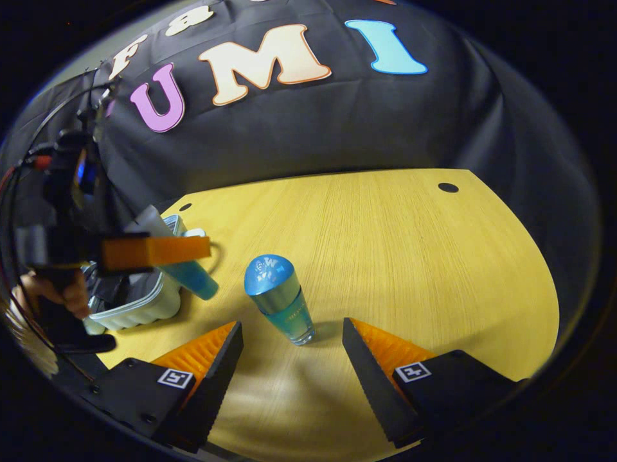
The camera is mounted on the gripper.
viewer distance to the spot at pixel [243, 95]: 477 mm
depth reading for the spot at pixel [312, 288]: 292 mm
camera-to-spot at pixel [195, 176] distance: 722 mm
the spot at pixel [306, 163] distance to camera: 626 mm
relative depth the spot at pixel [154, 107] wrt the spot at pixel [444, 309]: 278 mm
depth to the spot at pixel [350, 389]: 154 mm
